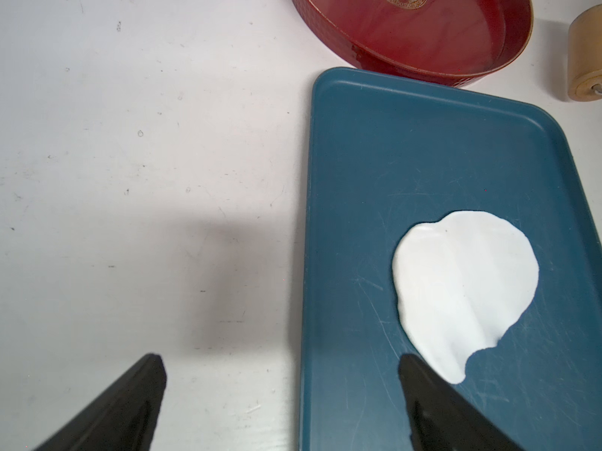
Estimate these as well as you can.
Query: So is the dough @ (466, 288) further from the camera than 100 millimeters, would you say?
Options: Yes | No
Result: Yes
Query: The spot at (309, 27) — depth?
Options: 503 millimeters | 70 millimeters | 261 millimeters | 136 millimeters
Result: 261 millimeters
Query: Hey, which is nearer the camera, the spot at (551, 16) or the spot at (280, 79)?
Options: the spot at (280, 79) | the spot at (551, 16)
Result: the spot at (280, 79)
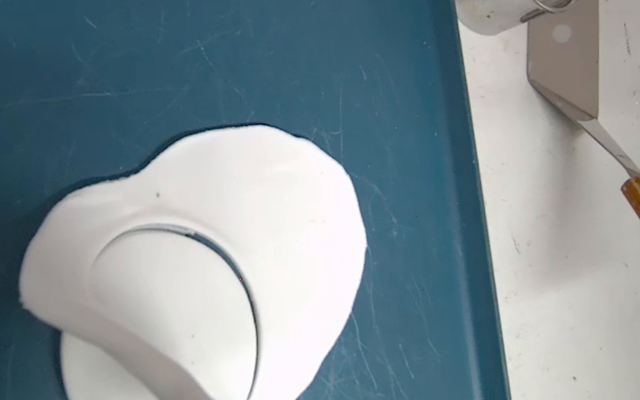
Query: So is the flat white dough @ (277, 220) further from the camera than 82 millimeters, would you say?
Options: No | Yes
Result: Yes
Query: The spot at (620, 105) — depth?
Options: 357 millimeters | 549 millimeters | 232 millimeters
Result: 357 millimeters
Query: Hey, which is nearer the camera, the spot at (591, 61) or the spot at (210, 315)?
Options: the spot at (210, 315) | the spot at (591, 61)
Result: the spot at (210, 315)
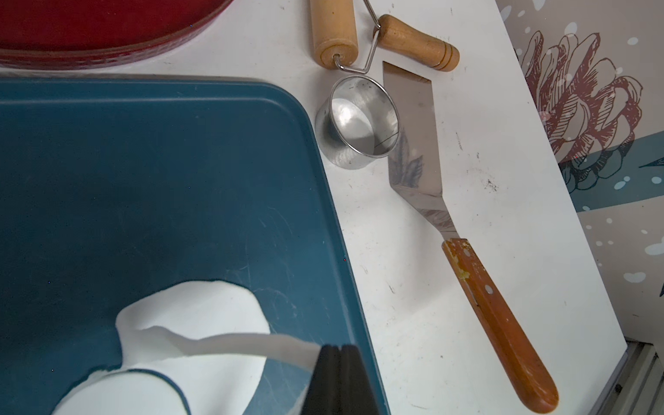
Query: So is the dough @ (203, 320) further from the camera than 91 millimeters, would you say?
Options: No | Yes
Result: Yes
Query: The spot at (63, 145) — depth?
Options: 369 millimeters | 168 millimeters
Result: 168 millimeters
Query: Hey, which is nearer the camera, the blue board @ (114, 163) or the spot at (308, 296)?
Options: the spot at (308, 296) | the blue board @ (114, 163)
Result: the blue board @ (114, 163)
